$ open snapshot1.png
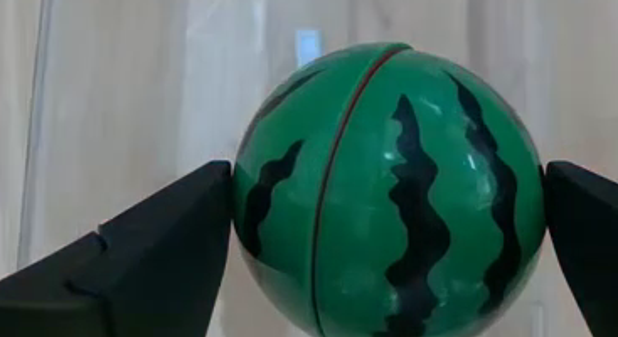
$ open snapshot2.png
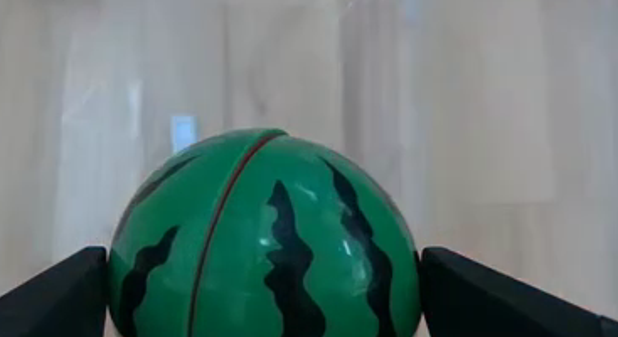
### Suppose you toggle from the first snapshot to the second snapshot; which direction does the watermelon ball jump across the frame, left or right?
left

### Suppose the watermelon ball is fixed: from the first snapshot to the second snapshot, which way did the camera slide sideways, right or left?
right

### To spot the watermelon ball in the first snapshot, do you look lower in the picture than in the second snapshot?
no

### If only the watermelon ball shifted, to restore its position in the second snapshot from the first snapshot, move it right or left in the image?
left

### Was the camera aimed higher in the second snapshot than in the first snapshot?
yes

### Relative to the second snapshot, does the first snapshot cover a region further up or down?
down

